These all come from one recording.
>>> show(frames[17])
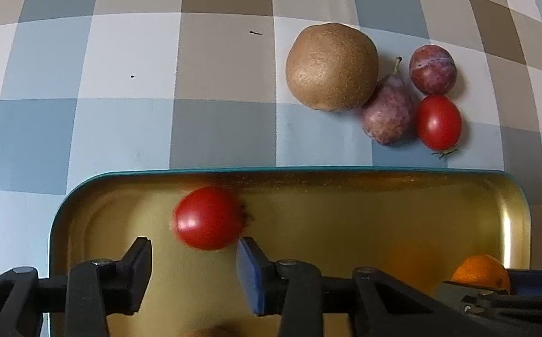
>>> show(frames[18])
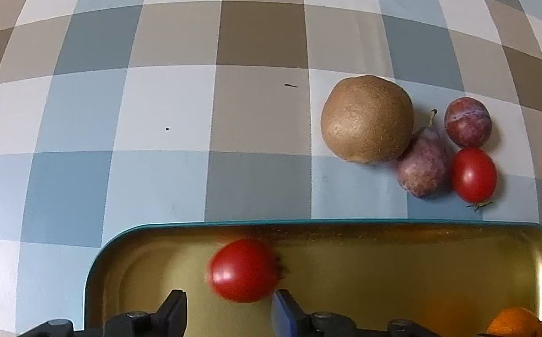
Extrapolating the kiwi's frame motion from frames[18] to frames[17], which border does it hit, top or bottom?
Top.
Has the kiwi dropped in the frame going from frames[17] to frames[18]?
Yes.
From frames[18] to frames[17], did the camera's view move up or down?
Down.
